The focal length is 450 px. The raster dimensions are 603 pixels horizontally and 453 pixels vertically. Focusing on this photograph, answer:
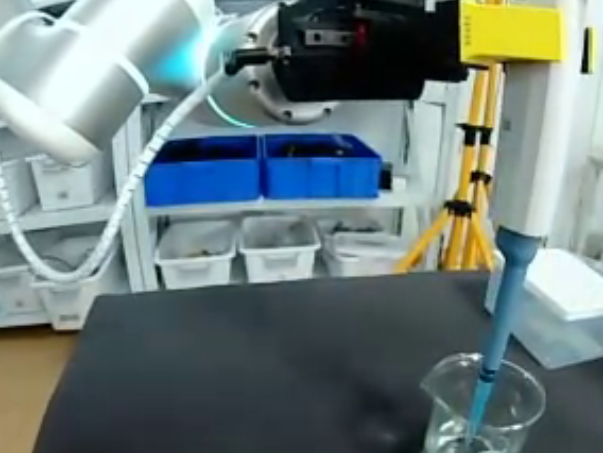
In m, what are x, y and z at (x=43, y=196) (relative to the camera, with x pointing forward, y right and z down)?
(1.560, -1.013, -0.163)

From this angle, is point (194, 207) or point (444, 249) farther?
point (444, 249)

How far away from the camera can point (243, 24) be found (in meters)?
0.306

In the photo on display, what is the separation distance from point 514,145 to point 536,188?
0.020 meters

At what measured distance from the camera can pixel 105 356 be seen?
37.6 cm

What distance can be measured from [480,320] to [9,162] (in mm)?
1723

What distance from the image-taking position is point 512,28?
0.476 ft

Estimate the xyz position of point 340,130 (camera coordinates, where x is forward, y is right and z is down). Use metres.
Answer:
(2.130, 0.179, -0.464)

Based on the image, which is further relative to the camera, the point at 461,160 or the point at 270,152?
the point at 270,152

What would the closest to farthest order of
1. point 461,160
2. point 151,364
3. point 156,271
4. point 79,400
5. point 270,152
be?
point 79,400 < point 151,364 < point 461,160 < point 156,271 < point 270,152

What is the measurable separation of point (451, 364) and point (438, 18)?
0.186 m

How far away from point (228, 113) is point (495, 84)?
1707 millimetres

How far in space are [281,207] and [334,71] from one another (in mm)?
1392

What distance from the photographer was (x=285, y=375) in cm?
35.4

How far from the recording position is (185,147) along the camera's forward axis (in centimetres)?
192.1

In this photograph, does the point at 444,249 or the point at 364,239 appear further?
the point at 364,239

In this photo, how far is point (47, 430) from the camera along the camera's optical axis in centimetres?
28.2

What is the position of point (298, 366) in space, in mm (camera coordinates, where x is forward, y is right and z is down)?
(366, -4, 117)

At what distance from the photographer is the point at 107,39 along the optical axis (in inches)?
10.77

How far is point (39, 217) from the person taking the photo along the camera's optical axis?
1545mm

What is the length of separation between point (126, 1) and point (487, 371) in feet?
1.093

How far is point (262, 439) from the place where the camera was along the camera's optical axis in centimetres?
28.6

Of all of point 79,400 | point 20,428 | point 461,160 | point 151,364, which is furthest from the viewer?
point 461,160
